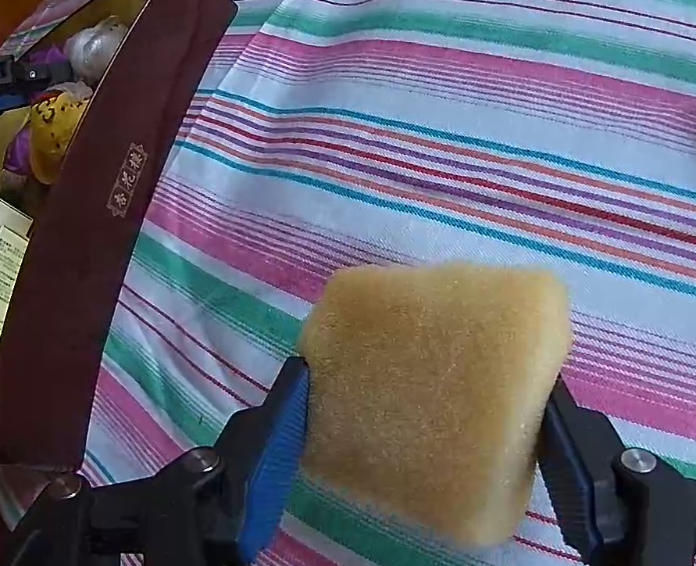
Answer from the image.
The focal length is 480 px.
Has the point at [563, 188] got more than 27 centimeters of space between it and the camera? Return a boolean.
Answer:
False
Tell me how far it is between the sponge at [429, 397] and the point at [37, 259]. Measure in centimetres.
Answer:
Approx. 16.3 centimeters
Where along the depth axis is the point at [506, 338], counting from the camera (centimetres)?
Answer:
Approx. 8.9 centimeters
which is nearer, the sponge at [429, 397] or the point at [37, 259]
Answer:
The sponge at [429, 397]
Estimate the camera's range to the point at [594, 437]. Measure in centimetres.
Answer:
Approx. 7.7 centimeters
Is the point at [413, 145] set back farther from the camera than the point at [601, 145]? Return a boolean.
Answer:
True
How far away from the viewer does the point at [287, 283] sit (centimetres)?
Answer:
Approx. 16.5 centimeters
